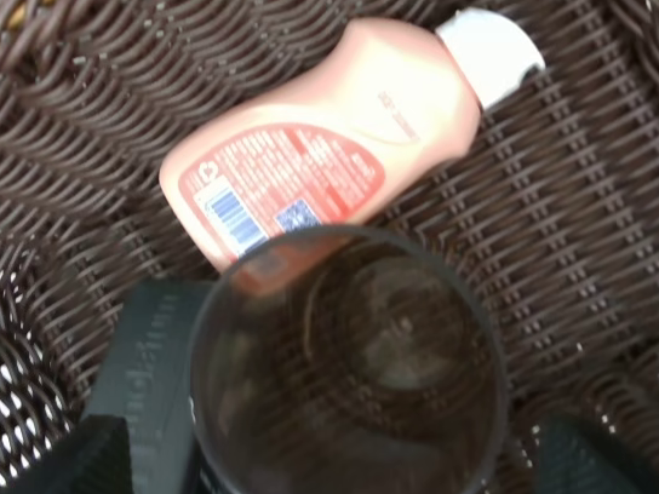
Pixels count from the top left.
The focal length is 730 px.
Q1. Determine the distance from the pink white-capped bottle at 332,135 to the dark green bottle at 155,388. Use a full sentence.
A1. distance from the pink white-capped bottle at 332,135 to the dark green bottle at 155,388 is roughly 8.8 cm

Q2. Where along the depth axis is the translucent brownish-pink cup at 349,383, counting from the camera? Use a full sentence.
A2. Seen from the camera, the translucent brownish-pink cup at 349,383 lies at a depth of 25.7 cm.

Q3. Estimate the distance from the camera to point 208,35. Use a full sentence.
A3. In camera coordinates, point 208,35 has a depth of 20.2 cm.

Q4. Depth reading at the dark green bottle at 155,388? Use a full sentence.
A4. The camera's distance to the dark green bottle at 155,388 comes out to 20.4 cm.

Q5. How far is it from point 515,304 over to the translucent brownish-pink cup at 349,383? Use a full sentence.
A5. A straight line from point 515,304 to the translucent brownish-pink cup at 349,383 would be 6.3 cm long.

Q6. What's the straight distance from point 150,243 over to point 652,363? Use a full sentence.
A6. A string stretched from point 150,243 to point 652,363 would measure 17.7 cm.

